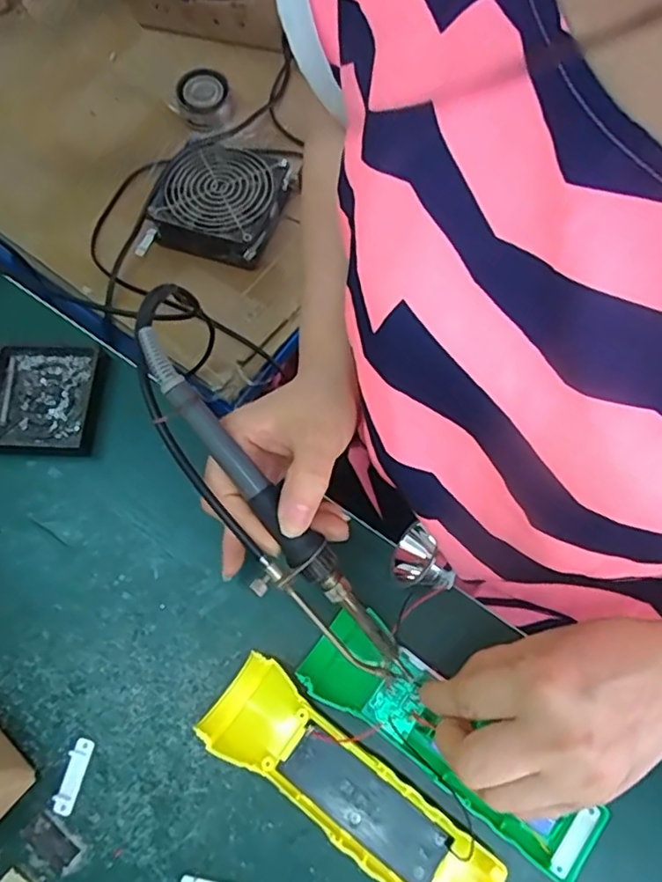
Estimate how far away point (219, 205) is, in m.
0.64
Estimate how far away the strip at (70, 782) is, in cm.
33.5
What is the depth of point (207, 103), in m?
0.71
